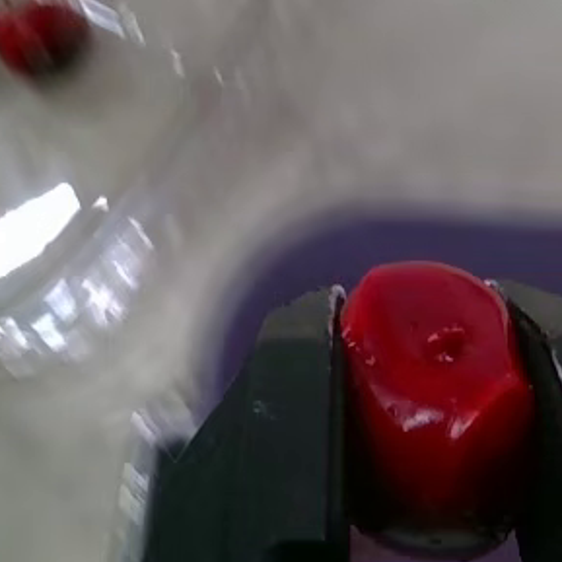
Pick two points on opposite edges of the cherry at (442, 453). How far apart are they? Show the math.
Physical size ≈ 3.1 cm
Edges: (433, 264), (448, 557)
Size in pixels = √((448 − 433)² + (557 − 264)²) = 293 px
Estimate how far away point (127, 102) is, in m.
0.265
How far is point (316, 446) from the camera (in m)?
0.062
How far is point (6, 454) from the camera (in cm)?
22.3
